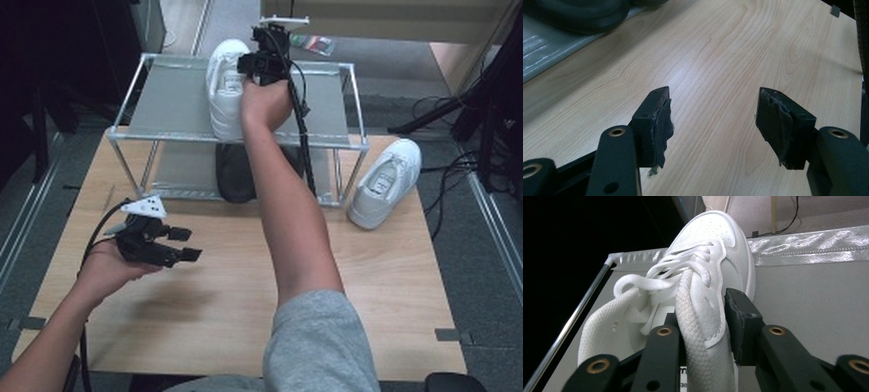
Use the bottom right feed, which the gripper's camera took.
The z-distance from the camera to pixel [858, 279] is 15.4cm.
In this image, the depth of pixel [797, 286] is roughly 17.1cm.
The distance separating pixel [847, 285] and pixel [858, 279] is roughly 1.0cm.
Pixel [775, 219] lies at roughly 134.2cm from the camera.
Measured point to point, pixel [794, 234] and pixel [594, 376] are 22.2cm apart.
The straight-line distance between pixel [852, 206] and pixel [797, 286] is 155.5cm.
